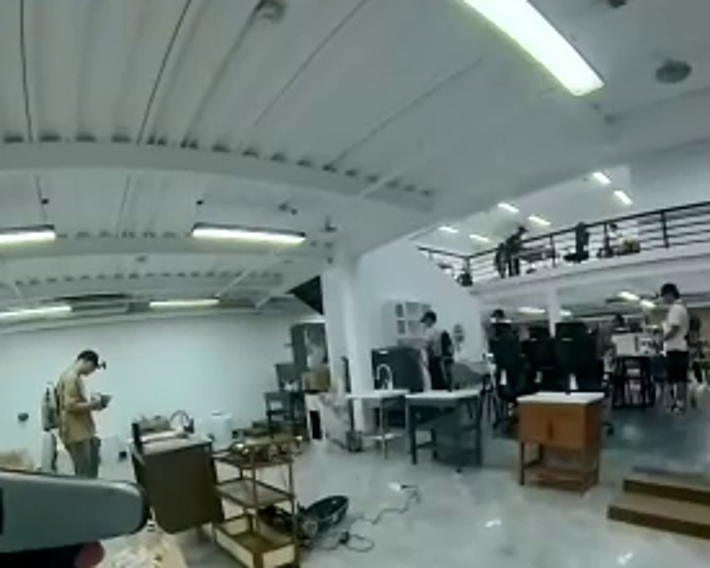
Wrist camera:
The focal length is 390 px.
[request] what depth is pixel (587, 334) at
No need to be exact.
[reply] 327 centimetres.
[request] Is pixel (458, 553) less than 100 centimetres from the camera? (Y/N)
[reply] N.
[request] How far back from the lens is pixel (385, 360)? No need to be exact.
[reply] 479 centimetres.
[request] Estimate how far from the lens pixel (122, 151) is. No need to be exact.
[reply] 255 centimetres.
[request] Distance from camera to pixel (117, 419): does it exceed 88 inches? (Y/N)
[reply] Y.
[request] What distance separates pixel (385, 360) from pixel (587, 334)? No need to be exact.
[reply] 236 centimetres.
